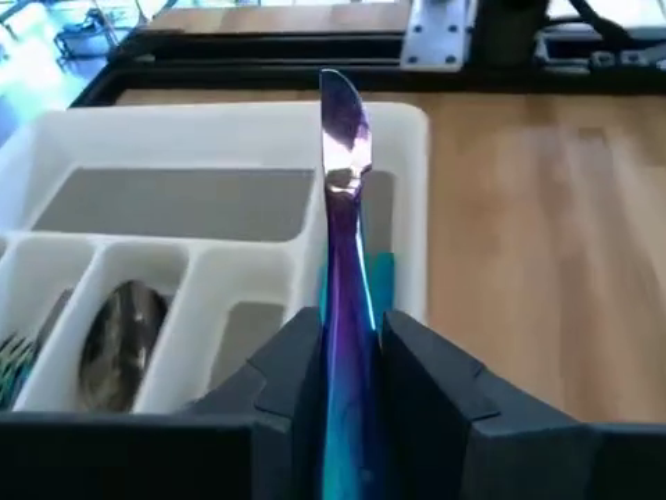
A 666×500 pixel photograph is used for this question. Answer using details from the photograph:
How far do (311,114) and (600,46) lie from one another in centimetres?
26.9

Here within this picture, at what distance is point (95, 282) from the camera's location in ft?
0.790

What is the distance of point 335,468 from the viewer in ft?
0.252

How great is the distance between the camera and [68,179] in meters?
0.357

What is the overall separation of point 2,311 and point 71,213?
0.342 feet

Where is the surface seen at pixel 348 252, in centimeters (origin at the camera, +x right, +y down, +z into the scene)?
(0.3, 0.0, 10.4)

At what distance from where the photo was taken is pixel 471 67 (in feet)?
1.259

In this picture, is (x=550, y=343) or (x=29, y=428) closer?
(x=29, y=428)

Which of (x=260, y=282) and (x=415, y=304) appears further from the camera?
(x=260, y=282)

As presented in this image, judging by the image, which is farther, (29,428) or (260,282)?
(260,282)

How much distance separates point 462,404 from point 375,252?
8.59 inches

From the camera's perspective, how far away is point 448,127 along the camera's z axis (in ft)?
1.204

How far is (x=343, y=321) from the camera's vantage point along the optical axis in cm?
9.3

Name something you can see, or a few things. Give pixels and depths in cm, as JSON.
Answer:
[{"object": "darker spoon", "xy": [118, 327], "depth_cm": 23.1}, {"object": "rainbow knife", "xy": [344, 209], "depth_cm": 11.1}, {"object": "white tray", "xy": [214, 165], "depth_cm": 34.9}]

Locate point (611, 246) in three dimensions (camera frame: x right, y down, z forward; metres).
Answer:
(0.168, -0.002, 0.280)

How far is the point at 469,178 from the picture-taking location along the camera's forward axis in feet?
1.077

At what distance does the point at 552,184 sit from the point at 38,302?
34.6 cm

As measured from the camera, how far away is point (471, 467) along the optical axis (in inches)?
2.18
